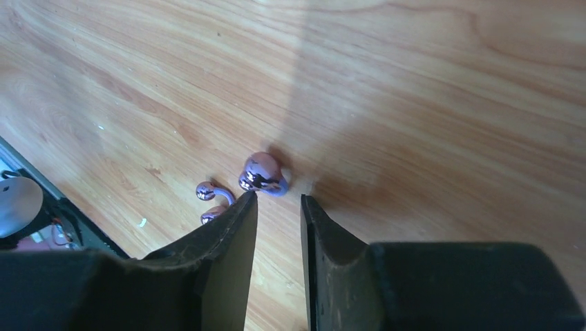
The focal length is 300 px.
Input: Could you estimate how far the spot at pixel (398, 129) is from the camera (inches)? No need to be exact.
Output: 4 inches
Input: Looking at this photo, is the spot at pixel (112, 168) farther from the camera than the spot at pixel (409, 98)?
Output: yep
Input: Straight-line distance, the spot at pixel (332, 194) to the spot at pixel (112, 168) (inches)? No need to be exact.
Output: 10 inches
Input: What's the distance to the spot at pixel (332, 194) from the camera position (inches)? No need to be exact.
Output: 5 inches
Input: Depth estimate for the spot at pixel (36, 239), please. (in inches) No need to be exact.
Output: 21 inches
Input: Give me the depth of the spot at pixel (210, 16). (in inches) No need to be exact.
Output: 5 inches
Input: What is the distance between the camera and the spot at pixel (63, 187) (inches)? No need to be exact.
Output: 17 inches
